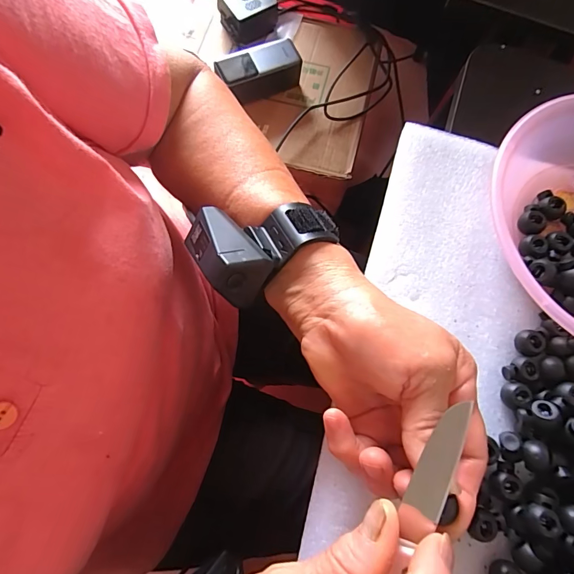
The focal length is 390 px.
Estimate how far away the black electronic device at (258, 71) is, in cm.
61.3
